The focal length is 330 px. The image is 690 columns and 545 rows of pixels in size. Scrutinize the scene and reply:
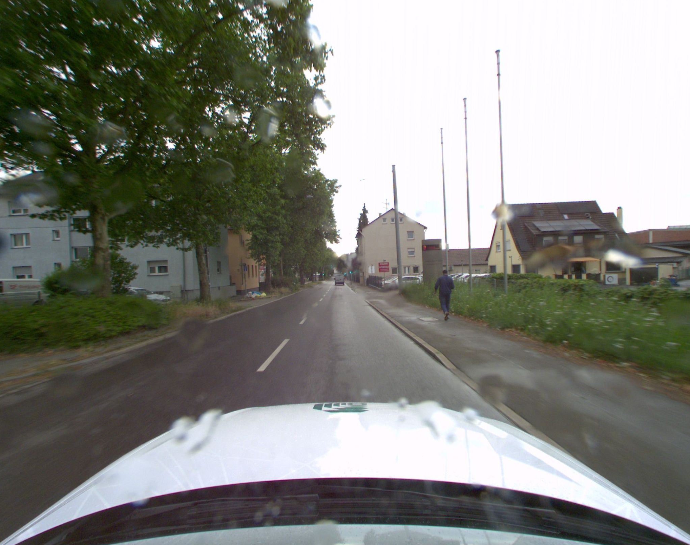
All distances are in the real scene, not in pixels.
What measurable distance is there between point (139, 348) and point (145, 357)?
1.07 meters

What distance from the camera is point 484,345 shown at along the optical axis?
6.75m

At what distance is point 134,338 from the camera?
8.13 metres

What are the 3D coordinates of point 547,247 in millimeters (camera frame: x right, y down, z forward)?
(23708, -2834, 39406)

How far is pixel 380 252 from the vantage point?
55744 mm

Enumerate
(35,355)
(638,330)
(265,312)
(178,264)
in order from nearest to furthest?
(638,330) → (35,355) → (265,312) → (178,264)

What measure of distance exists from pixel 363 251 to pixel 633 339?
50509mm

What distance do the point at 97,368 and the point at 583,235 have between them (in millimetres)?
47354

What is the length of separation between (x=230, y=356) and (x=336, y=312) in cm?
857

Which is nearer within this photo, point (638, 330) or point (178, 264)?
point (638, 330)

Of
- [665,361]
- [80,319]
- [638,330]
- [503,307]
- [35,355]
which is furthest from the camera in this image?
[503,307]

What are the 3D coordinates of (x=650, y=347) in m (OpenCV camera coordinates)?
(4.61, 1.13, 5.10)

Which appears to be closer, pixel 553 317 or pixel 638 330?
pixel 638 330

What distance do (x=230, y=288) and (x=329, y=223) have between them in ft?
112

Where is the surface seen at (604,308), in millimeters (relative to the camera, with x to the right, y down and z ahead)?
(5771, 793, 7514)

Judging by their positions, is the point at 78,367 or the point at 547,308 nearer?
the point at 78,367

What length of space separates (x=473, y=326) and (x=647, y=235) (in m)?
80.1

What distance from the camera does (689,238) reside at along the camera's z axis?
61.9 meters

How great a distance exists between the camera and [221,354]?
6725 mm

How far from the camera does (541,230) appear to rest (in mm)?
39678

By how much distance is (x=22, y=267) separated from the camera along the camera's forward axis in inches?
1021

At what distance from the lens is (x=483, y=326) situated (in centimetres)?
916

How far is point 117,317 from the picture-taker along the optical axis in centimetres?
770
